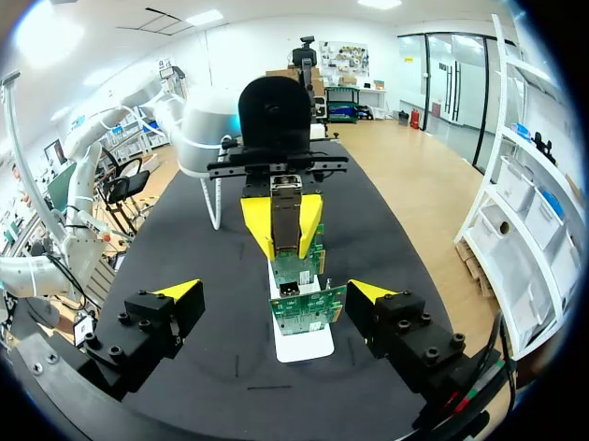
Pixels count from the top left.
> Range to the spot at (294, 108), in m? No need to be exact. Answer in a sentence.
The spot at (294, 108) is at a depth of 0.15 metres.
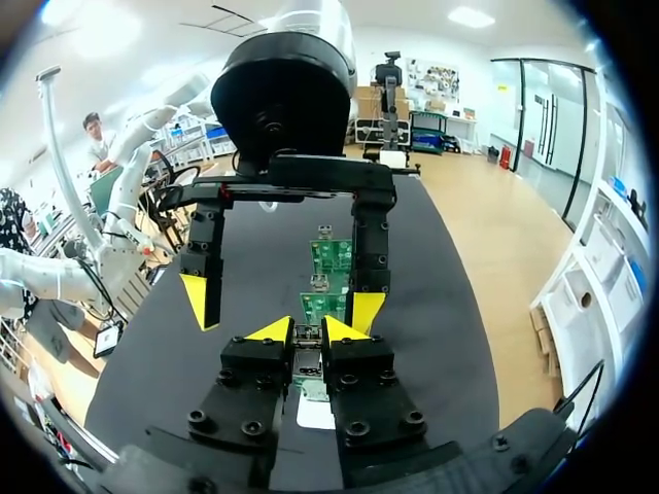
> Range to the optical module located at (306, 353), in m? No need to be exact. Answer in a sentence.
The optical module located at (306, 353) is at a depth of 0.10 metres.
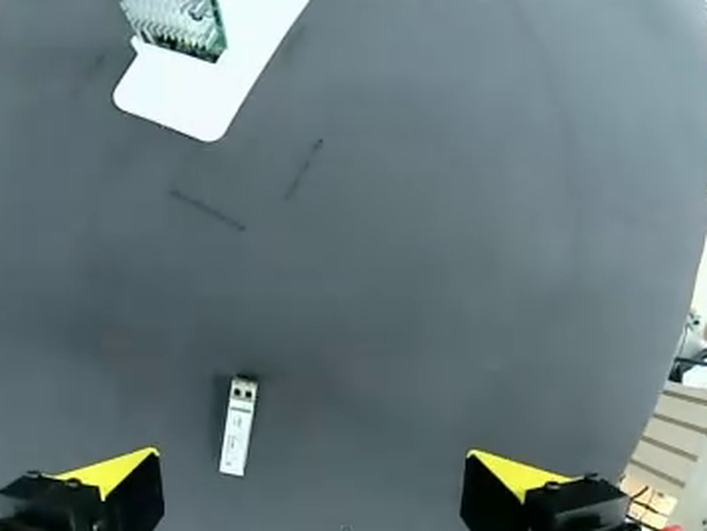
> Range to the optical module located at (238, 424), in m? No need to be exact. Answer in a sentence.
The optical module located at (238, 424) is at a depth of 0.21 metres.
